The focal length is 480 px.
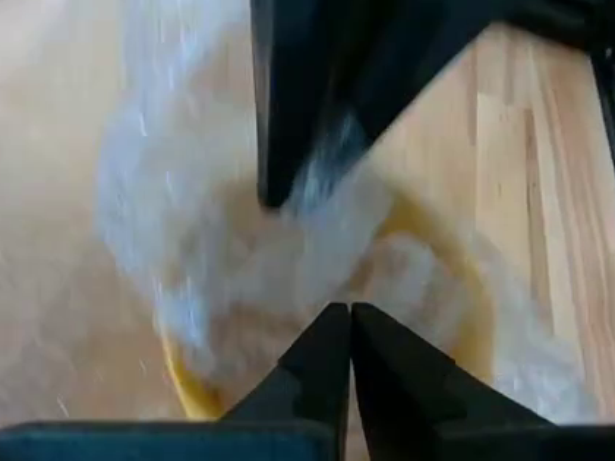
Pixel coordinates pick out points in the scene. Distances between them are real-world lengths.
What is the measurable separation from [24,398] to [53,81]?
0.184m

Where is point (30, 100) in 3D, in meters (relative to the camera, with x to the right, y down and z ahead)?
(-0.157, -0.074, 0.267)

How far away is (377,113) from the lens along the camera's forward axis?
0.336 feet

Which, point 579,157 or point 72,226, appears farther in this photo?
point 579,157

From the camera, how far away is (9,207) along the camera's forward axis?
228 mm

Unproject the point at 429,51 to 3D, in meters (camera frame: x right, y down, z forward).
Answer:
(0.024, -0.036, 0.095)

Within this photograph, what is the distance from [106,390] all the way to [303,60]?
164 millimetres

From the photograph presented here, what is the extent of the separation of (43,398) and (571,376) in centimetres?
25.1

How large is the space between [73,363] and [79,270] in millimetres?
44

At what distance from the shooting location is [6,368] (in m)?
0.189

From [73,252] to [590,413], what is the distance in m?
0.266

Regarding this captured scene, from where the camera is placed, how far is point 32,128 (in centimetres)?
25.7

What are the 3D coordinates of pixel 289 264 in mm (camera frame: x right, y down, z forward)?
(-5, 9, 127)

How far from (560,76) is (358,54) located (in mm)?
379

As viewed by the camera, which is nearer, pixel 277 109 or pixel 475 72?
pixel 277 109

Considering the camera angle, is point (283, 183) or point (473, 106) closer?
point (283, 183)

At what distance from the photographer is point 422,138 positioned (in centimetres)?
32.3

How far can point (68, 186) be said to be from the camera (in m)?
0.241

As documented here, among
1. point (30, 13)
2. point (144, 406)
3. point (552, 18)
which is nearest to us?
point (144, 406)

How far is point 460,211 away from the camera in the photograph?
294 mm

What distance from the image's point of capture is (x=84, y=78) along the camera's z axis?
11.23 inches

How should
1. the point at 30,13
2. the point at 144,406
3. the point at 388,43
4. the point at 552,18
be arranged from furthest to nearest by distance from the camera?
the point at 552,18
the point at 30,13
the point at 144,406
the point at 388,43

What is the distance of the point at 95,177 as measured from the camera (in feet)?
0.813
